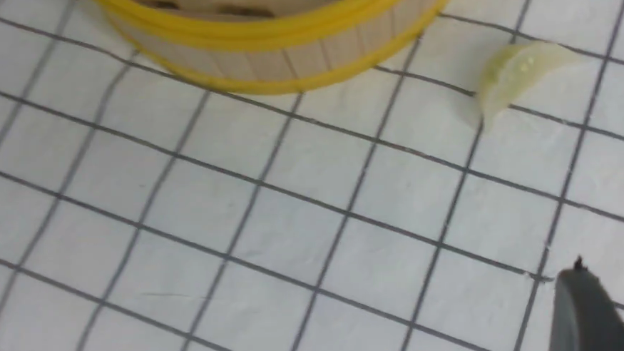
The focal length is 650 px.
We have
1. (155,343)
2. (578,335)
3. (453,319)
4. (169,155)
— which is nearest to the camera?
(578,335)

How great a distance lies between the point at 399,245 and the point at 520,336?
69 millimetres

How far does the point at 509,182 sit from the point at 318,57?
110mm

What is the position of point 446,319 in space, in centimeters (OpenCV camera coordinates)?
(6.2, 6.6, 29.3)

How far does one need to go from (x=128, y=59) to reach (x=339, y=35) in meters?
0.130

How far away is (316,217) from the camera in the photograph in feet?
1.043

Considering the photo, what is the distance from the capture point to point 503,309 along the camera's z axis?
11.41 inches

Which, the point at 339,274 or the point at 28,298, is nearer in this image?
the point at 339,274

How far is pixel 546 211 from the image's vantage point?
0.979 feet

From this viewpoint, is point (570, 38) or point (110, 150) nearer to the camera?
point (570, 38)

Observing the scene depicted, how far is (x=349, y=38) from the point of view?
0.990 feet

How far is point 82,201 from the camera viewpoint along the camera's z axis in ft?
1.125

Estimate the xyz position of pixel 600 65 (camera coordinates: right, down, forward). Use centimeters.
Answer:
(14.5, -5.6, 31.4)

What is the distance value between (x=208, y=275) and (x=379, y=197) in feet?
0.298

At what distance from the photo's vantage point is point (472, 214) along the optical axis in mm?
304

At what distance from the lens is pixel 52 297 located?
33.1 cm

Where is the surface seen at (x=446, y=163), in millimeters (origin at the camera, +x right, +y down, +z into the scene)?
(66, -6, 313)

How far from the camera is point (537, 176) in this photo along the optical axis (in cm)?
30.4

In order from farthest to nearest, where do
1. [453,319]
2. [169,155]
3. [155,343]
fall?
1. [169,155]
2. [155,343]
3. [453,319]

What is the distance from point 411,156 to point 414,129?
0.57 inches

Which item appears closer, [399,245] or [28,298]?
[399,245]

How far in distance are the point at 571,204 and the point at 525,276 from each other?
41 mm

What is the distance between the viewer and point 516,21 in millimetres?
329
